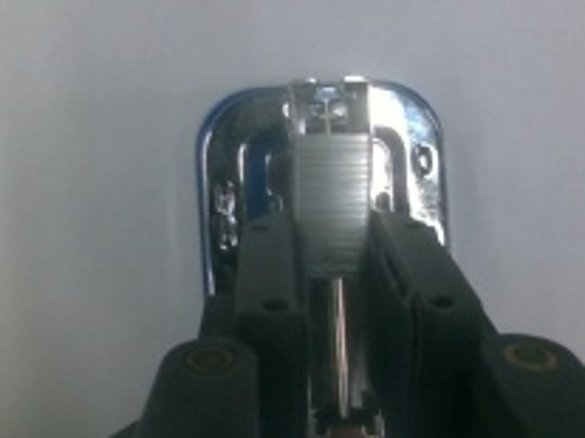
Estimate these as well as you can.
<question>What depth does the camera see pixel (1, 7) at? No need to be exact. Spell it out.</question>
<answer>One hundred fifty-one millimetres</answer>
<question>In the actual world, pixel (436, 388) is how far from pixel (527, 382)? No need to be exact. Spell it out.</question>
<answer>Twelve millimetres</answer>
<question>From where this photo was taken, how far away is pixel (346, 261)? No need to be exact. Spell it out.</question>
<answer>Ninety-seven millimetres</answer>
